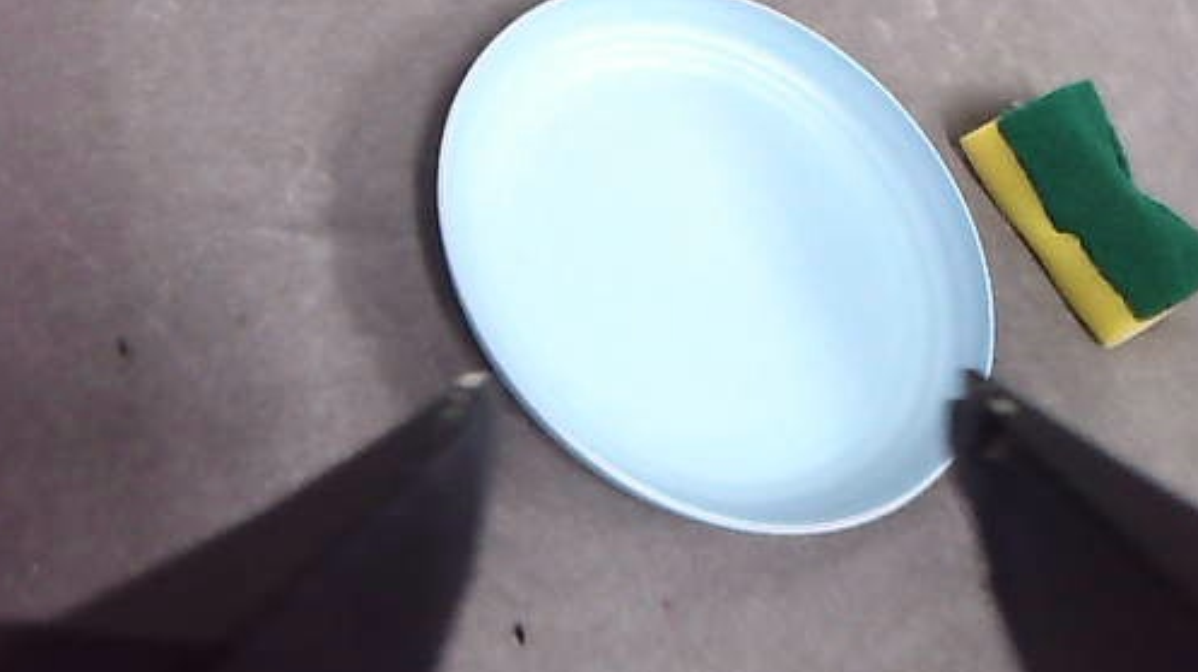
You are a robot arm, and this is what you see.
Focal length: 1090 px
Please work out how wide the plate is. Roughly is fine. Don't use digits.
Twenty centimetres
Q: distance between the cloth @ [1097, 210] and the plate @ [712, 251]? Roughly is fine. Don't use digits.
Seventeen centimetres
